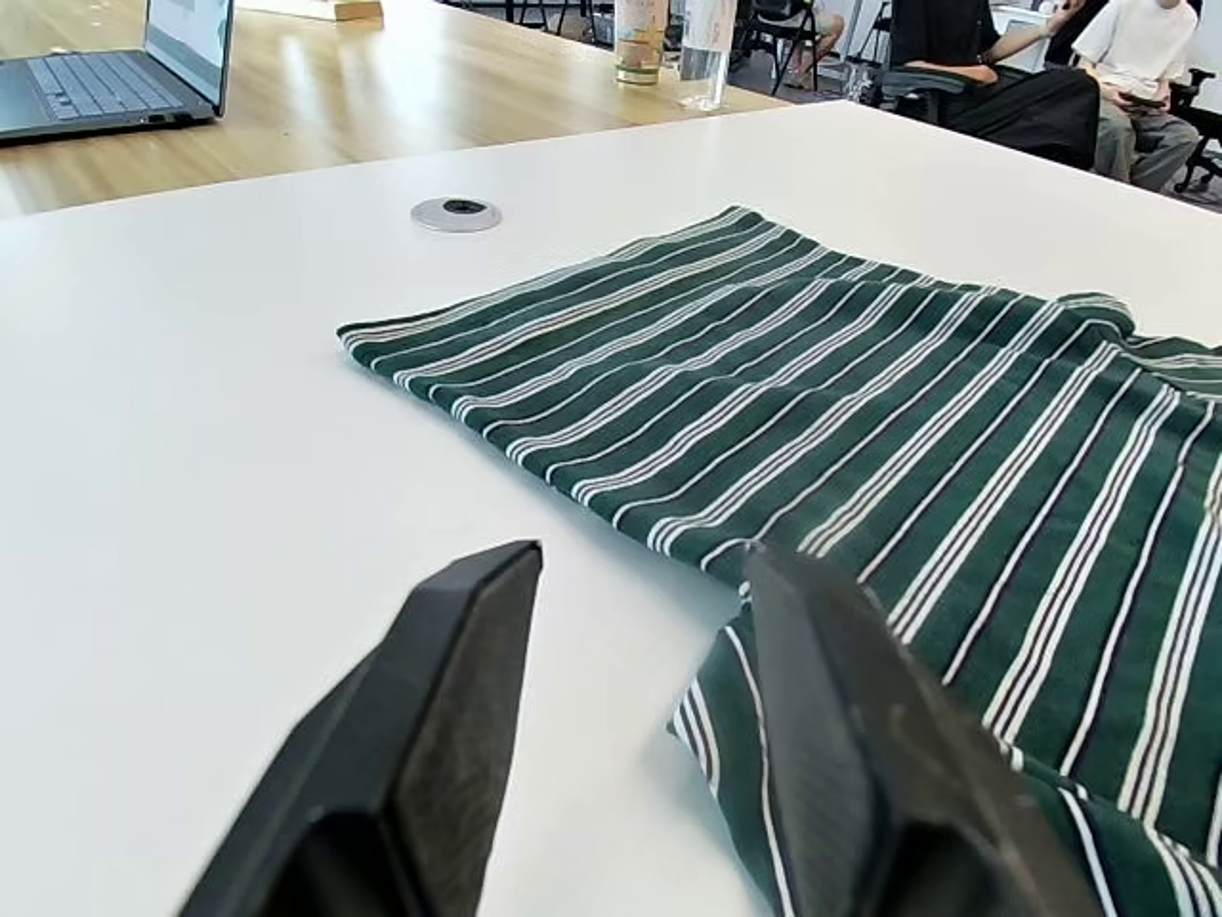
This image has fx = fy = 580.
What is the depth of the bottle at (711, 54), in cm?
68.1
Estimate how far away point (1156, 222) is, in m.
0.527
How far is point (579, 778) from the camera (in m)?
0.147
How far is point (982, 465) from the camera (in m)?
0.247
